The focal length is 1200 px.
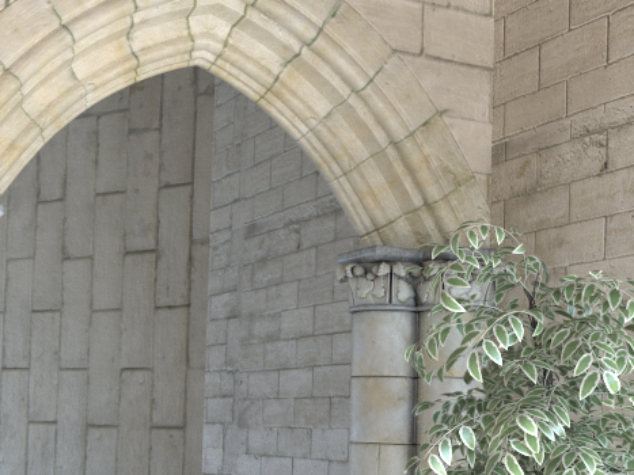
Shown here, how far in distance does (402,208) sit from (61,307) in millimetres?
3377

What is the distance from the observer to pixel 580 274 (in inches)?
151

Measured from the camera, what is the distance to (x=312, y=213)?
5483 millimetres

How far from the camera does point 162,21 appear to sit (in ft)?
12.9

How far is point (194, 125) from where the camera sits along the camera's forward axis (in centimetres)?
671

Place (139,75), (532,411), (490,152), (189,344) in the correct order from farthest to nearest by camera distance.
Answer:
(189,344) > (490,152) > (139,75) > (532,411)

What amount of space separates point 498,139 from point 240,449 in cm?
236

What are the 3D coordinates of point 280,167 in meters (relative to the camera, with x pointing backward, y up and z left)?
(-5.83, 0.33, 0.18)

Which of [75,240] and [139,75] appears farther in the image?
[75,240]

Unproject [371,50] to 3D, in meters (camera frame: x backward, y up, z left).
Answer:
(-4.14, 0.62, -0.18)

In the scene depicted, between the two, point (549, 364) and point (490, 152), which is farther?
point (490, 152)

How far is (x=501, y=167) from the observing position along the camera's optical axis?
426cm

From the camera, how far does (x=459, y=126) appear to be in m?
4.28

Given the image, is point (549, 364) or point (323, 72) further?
point (323, 72)

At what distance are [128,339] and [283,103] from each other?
293 cm

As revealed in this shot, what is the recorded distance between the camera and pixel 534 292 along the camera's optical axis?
10.2 ft

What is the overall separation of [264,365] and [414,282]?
1723mm

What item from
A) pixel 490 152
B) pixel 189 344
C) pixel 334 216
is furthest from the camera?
pixel 189 344

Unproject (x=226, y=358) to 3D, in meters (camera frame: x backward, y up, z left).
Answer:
(-6.18, -0.63, 0.47)

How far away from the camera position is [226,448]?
6.08 meters

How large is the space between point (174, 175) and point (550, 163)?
3123 millimetres

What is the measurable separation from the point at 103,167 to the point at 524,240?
3.56 metres

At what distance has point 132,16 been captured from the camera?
3.82 metres
